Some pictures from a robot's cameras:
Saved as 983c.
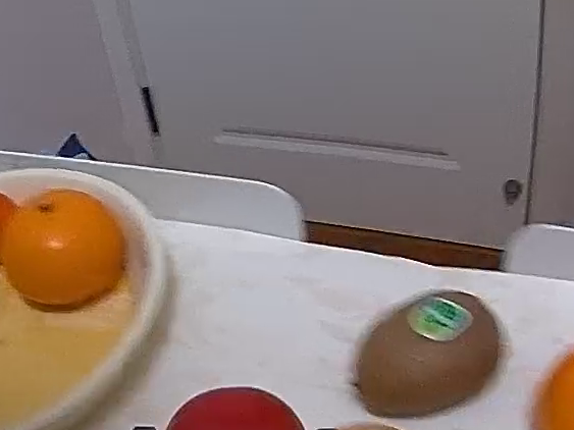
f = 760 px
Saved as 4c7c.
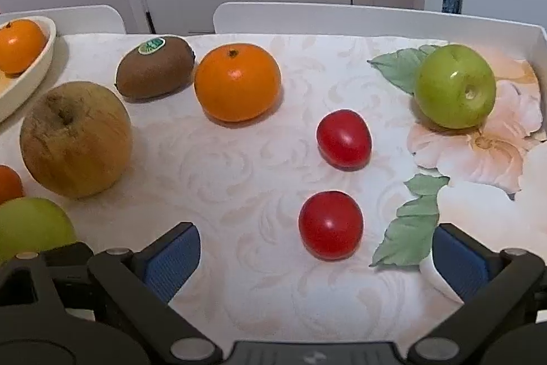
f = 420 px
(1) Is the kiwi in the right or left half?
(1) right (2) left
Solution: (2)
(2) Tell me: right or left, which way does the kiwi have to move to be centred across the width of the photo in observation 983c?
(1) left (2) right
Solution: (1)
